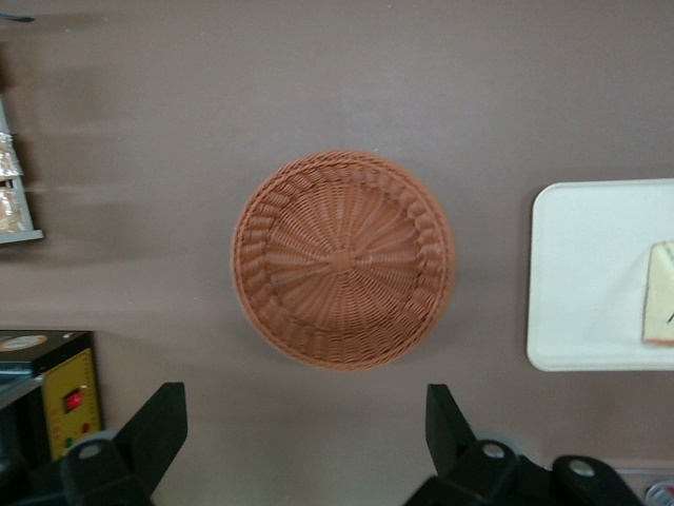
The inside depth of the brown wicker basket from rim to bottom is 50 mm.
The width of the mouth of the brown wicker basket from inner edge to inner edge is 274 mm.
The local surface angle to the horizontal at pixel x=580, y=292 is 0 degrees.
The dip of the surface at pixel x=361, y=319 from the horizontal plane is 3 degrees.
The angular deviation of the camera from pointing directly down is 10 degrees.
